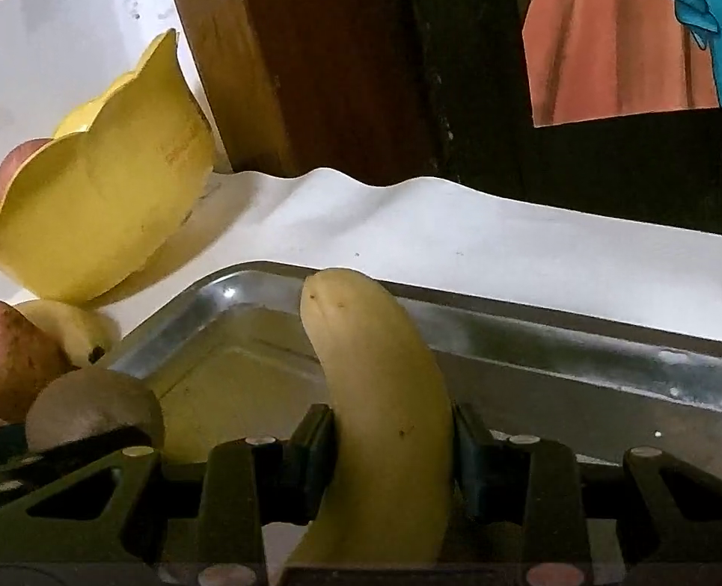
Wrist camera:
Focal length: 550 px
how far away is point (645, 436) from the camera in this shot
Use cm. Approximately 16.1 centimeters.
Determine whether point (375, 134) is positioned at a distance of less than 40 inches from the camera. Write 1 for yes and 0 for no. 1
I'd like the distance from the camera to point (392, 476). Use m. Roughly 0.115 meters.
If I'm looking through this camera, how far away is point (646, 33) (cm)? Looks like 52.1 centimeters.
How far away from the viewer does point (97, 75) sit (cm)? Maybe 43.7 centimeters.
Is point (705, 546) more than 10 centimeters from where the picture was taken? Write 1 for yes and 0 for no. 0
